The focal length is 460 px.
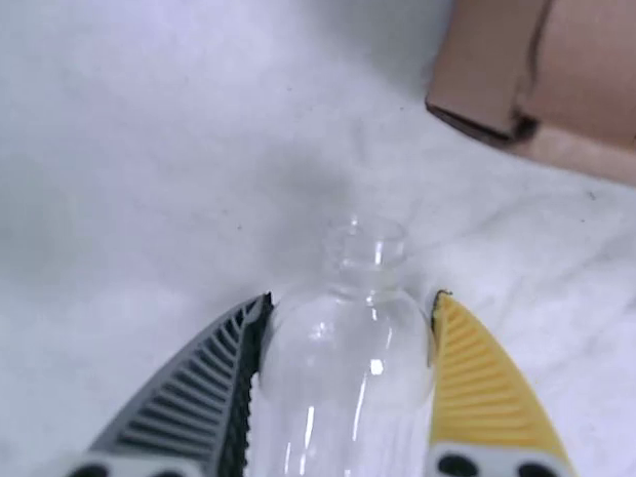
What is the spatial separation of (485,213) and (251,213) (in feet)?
0.202

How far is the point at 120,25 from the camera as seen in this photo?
0.107 metres

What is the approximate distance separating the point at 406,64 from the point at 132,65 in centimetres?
6.4

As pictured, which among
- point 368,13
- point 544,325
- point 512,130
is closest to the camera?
point 512,130

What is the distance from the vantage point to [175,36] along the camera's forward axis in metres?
0.108

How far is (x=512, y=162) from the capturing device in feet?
0.384

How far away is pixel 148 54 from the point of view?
109 mm

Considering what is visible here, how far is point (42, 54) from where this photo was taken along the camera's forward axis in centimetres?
10.9

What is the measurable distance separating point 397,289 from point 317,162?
0.039m

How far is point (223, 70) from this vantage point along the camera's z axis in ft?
0.361

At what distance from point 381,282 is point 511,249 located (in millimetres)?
37

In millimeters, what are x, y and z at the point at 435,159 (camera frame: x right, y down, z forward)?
(30, -20, 117)

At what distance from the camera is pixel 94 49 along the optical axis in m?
0.109

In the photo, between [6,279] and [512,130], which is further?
[6,279]

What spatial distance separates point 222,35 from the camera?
107 millimetres

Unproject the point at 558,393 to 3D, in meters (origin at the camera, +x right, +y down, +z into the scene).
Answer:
(0.073, 0.047, 0.141)

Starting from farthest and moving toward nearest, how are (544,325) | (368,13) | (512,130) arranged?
1. (544,325)
2. (368,13)
3. (512,130)

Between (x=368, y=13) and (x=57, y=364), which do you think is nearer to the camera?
(x=368, y=13)

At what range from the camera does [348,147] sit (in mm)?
116

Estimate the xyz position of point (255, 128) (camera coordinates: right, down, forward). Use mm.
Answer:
(-15, -27, 114)

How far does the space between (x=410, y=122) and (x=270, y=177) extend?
0.124 ft
